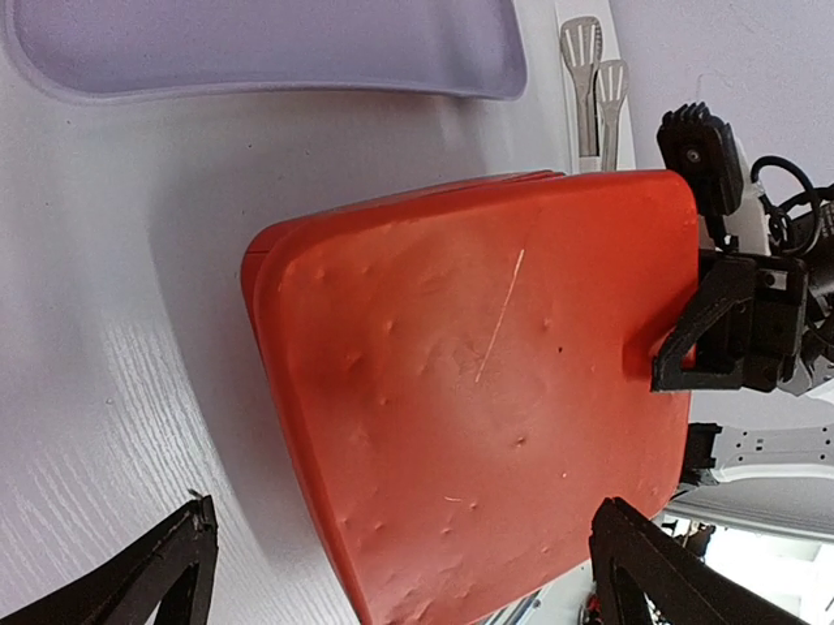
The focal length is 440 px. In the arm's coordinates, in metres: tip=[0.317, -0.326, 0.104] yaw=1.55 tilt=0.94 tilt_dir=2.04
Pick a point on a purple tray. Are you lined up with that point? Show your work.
Purple tray: pixel (91, 46)
Going straight down, the gripper lands at: (297, 483)
Gap right in the picture ≈ -0.053 m
Gap up in the picture ≈ 0.137 m
Picture right, in the arm's axes = (cos(yaw), sin(yaw)) = (cos(1.55), sin(1.55)) = (0.021, 1.000)
Picture up, in the arm's axes = (-sin(yaw), cos(yaw)) = (-1.000, 0.021)
Move = gap right · picture right + gap up · picture up = -0.053 · (0.021, 1.000) + 0.137 · (-1.000, 0.021) = (-0.138, -0.050) m
Goal = tip + move = (0.317, -0.326) + (-0.138, -0.050) = (0.179, -0.376) m
Length of the move = √((-0.138)² + (-0.050)²) = 0.147 m
Lined up (within 0.02 m)? 0.147 ≥ 0.02, so no
